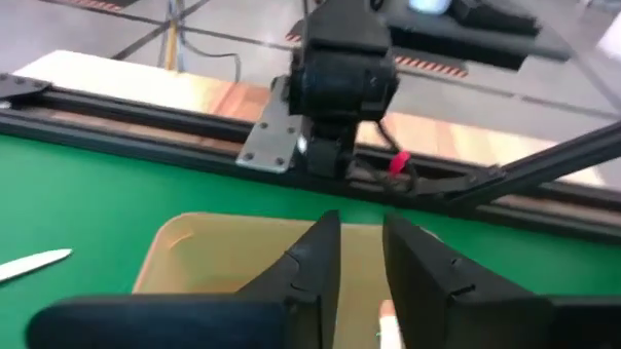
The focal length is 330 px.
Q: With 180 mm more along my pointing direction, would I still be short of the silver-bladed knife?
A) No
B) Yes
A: A
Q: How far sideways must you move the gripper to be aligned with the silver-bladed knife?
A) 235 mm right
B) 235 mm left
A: B
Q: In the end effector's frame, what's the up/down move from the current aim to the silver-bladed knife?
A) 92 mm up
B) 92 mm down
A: B
